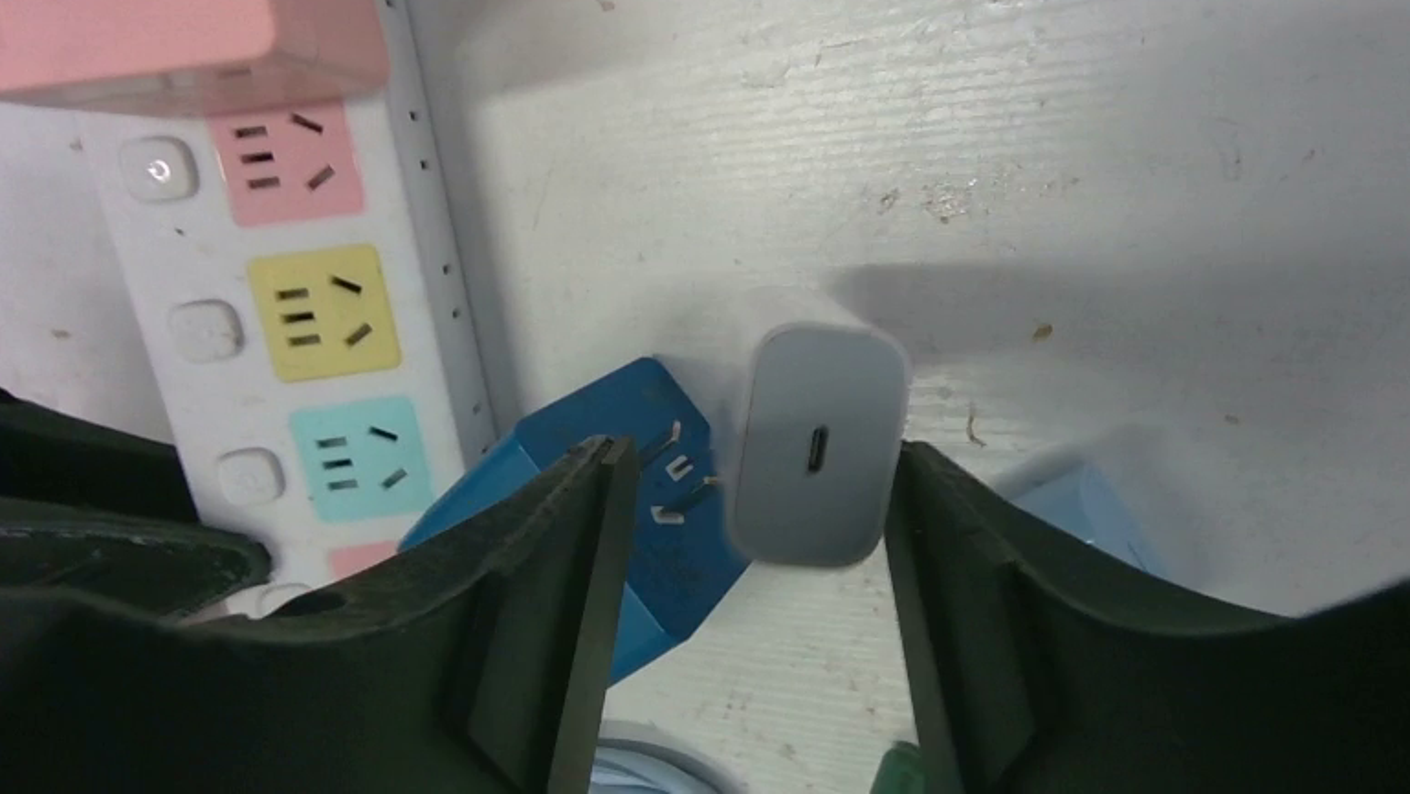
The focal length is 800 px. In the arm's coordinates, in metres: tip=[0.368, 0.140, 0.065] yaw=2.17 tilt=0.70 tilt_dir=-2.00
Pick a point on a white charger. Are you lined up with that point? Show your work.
White charger: at (794, 373)
Going straight down, the gripper lands at: (846, 368)
Gap right in the picture ≈ 0.012 m, after correcting for the viewing angle (in raw pixels, the point is left of the landing spot)
Gap up in the picture ≈ 0.020 m
Picture right, in the arm's axes = (cos(yaw), sin(yaw)) = (cos(2.17), sin(2.17)) = (-0.564, 0.826)
Picture up, in the arm's axes = (-sin(yaw), cos(yaw)) = (-0.826, -0.564)
Move = gap right * picture right + gap up * picture up = 0.012 * (-0.564, 0.826) + 0.020 * (-0.826, -0.564) = (-0.023, -0.001) m
Target = tip + move = (0.368, 0.140) + (-0.023, -0.001) = (0.345, 0.139) m
Length of the move = sqrt((-0.023)^2 + (-0.001)^2) = 0.023 m
Lined up (within 0.02 m)? 0.023 >= 0.02, so no
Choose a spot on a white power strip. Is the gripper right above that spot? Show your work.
White power strip: at (325, 453)
Going straight down, the gripper lands at: (846, 368)
Gap right in the picture ≈ -0.135 m
Gap up in the picture ≈ -0.030 m
Picture right, in the arm's axes = (cos(yaw), sin(yaw)) = (cos(2.17), sin(2.17)) = (-0.564, 0.826)
Picture up, in the arm's axes = (-sin(yaw), cos(yaw)) = (-0.826, -0.564)
Move = gap right * picture right + gap up * picture up = -0.135 * (-0.564, 0.826) + (-0.030) * (-0.826, -0.564) = (0.101, -0.095) m
Target = tip + move = (0.368, 0.140) + (0.101, -0.095) = (0.469, 0.045) m
Length of the move = sqrt(0.101^2 + (-0.095)^2) = 0.139 m
Lined up (within 0.02 m)? 0.139 >= 0.02, so no
